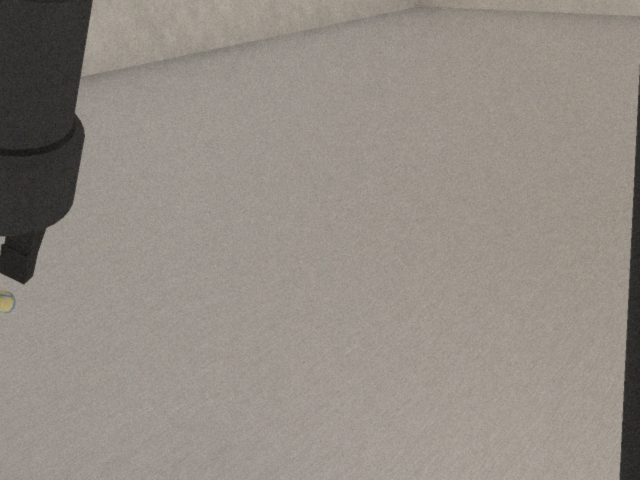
The picture puts the point at [78, 73] at a depth of 0.34 m.
The picture puts the point at [232, 105] at a depth of 1.81 m.
The point at [23, 20] sits 0.29 m from the camera.
The distance from the camera to the point at [232, 59] is 2.42 m.
The front-to-back separation from the point at [381, 92] back to the point at [323, 33] is 1.01 m.
A string stretched from the point at [381, 92] to the point at [232, 59] would measure 0.72 m.
Measured from the camera, the point at [588, 239] is 1.01 m away.
